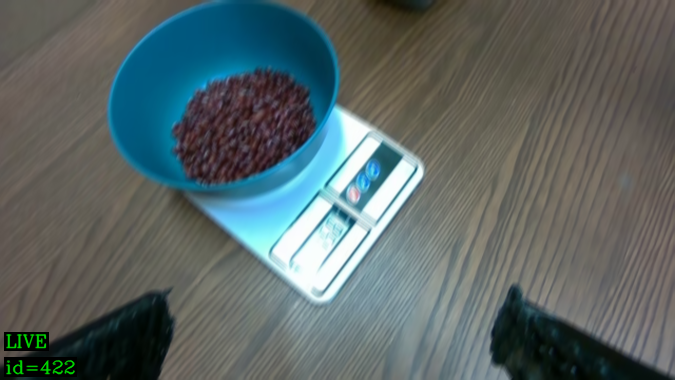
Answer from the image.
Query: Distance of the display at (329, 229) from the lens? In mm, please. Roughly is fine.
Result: 282 millimeters.
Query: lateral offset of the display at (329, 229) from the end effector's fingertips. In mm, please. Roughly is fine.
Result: 7 millimeters left.
